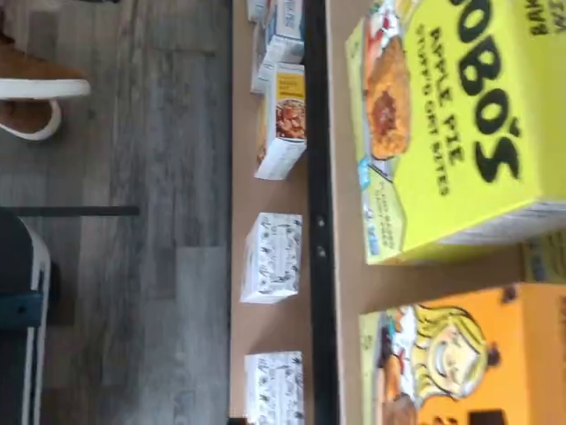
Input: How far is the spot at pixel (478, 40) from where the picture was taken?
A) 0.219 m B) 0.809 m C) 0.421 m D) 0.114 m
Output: A
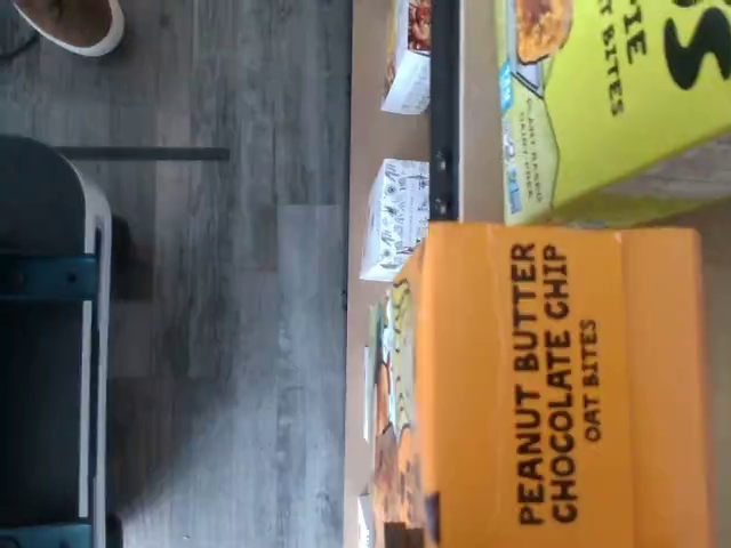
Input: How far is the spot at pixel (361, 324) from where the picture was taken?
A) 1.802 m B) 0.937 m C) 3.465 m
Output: B
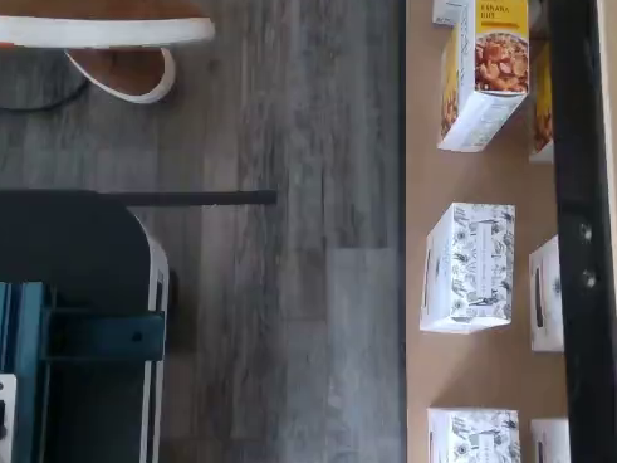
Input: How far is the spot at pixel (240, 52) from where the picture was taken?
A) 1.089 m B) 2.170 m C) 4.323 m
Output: A
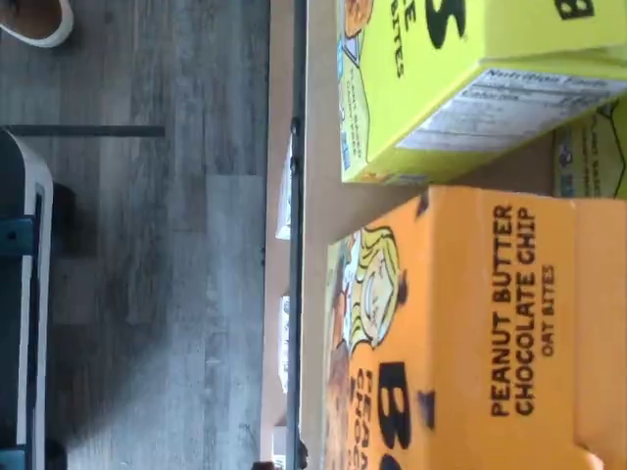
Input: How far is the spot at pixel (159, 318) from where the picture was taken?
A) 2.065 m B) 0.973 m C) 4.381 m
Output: B
